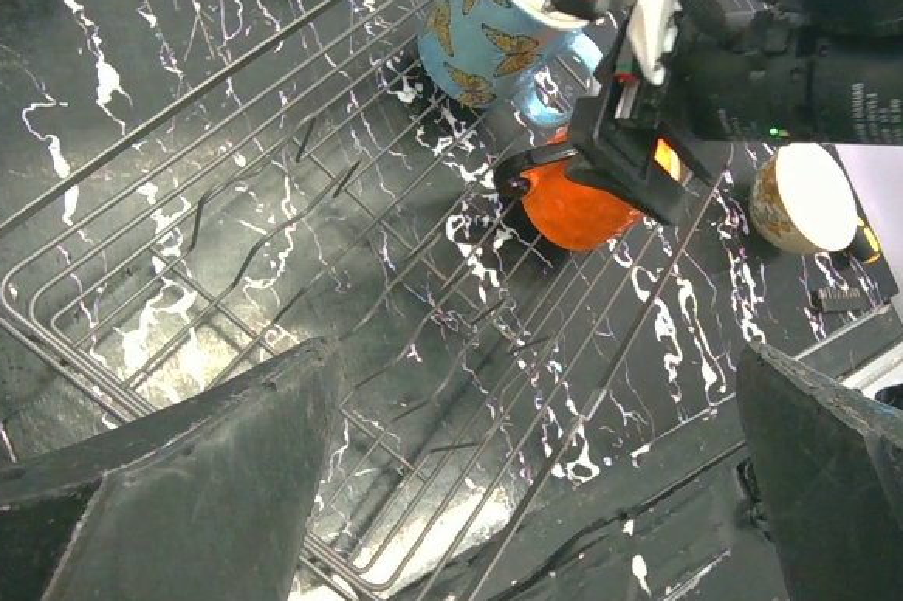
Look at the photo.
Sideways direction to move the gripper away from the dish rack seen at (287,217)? Right
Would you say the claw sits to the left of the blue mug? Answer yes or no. No
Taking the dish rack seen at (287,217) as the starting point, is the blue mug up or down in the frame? Up
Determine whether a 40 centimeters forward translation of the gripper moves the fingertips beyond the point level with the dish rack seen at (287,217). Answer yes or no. Yes
